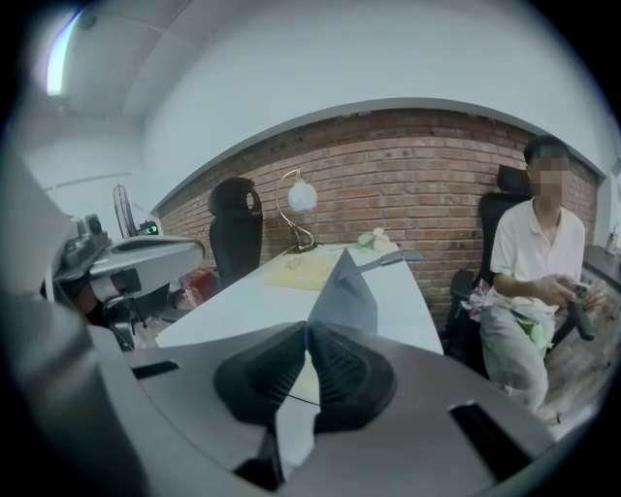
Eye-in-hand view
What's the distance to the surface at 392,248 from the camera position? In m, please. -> approximately 0.640 m
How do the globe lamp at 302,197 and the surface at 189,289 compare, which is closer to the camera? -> the globe lamp at 302,197
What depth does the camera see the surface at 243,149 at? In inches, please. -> approximately 31.8 in
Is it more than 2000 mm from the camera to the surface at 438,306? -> nope
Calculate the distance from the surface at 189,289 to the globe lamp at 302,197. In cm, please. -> approximately 169.8 cm
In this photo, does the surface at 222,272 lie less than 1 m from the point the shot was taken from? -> yep
